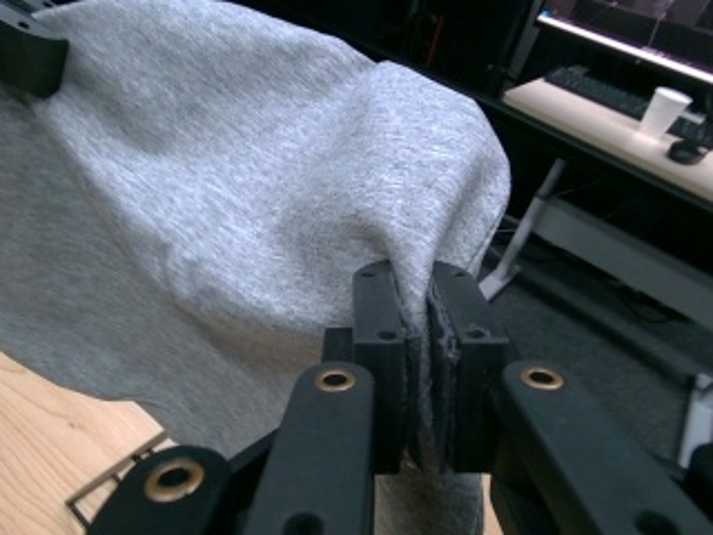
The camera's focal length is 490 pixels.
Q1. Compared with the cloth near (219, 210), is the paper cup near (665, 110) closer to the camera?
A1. no

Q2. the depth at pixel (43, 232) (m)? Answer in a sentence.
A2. The range from the camera to pixel (43, 232) is 0.191 m.

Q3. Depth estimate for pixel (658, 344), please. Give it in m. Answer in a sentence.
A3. The depth of pixel (658, 344) is 1.711 m.

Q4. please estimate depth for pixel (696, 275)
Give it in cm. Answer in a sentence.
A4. In this image, the depth of pixel (696, 275) is roughly 140.0 cm.

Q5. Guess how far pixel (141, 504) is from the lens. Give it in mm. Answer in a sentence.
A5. From the lens, pixel (141, 504) is about 50 mm away.

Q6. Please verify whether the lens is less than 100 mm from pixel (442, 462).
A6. yes

